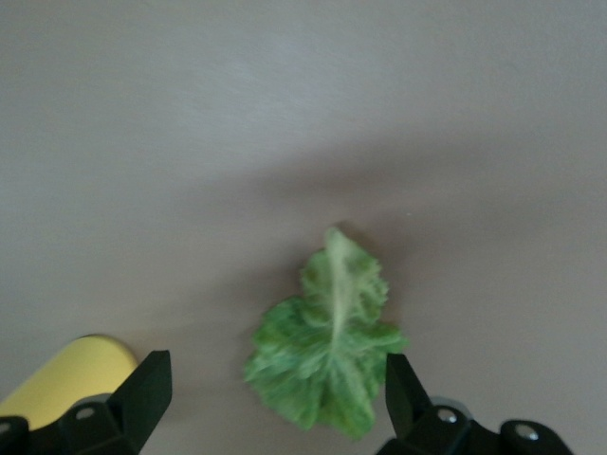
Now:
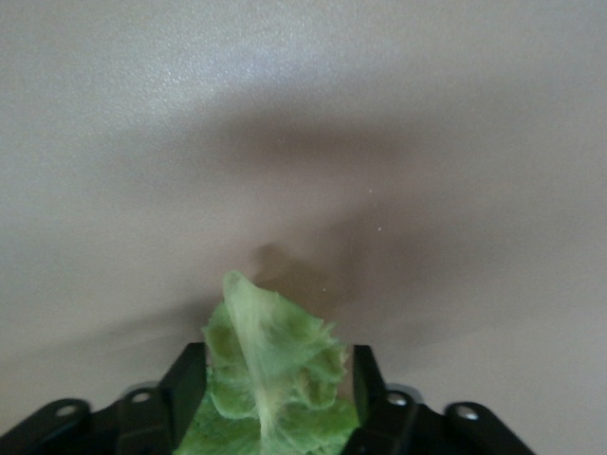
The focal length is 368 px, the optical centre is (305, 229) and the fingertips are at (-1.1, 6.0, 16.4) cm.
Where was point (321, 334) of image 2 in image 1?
[374, 270]
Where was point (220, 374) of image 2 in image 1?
[308, 301]
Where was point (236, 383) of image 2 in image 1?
[318, 305]
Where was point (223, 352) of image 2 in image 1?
[313, 284]
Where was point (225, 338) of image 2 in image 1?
[315, 276]
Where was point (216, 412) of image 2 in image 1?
[303, 326]
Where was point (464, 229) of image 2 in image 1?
[459, 216]
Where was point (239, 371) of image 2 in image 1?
[321, 297]
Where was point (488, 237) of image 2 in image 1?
[474, 221]
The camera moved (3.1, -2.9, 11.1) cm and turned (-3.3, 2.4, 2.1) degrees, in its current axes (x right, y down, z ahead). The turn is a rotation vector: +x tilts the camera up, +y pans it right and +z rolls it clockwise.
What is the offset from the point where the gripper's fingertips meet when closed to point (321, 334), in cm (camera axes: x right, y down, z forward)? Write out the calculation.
Same point in image 1: (374, 270)
Lens distortion: small
Without the rotation = (374, 270) rotated by (3.3, -2.4, -2.1) degrees = (359, 246)
Parallax in y = 246 - 334 = -88 px
Pixels from centre = 246 - 229 = 17 px
Depth = (focal length · move down - pixels from centre · move ahead) / parallax = (368 · (-2.9) - 17 · 11.1) / (-88) = (-1067.2 - 188.7) / (-88) = -1255.9 / (-88) = 14.3 cm
Right of the camera = (x - centre x) · depth / focal length = (321 - 305) · 14.3 / 368 = 0.6 cm
Down from the camera = (y - centre y) · depth / focal length = (334 - 229) · 14.3 / 368 = 4.1 cm
Offset = (right, down, depth) - fingertips = (0.6, 4.1, 14.3) - (-1.1, 6.0, 16.4) = (1.7, -1.9, -2.1) cm
Would the fingertips close on that exact spot? no
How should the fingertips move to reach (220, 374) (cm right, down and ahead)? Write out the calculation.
Same point in image 1: (308, 301)
Lens distortion: small
Without the rotation = (308, 301) rotated by (3.3, -2.4, -2.1) degrees = (295, 279)
Parallax in y = 279 - 374 = -95 px
Pixels from centre = 279 - 229 = 50 px
Depth = (focal length · move down - pixels from centre · move ahead) / parallax = (368 · (-2.9) - 50 · 11.1) / (-95) = (-1067.2 - 555) / (-95) = -1622.2 / (-95) = 17.1 cm
Right of the camera = (x - centre x) · depth / focal length = (220 - 305) · 17.1 / 368 = -3.9 cm
Down from the camera = (y - centre y) · depth / focal length = (374 - 229) · 17.1 / 368 = 6.7 cm
Offset = (right, down, depth) - fingertips = (-3.9, 6.7, 17.1) - (-1.1, 6.0, 16.4) = (-2.8, 0.7, 0.7) cm
Would the fingertips close on that exact spot? maybe
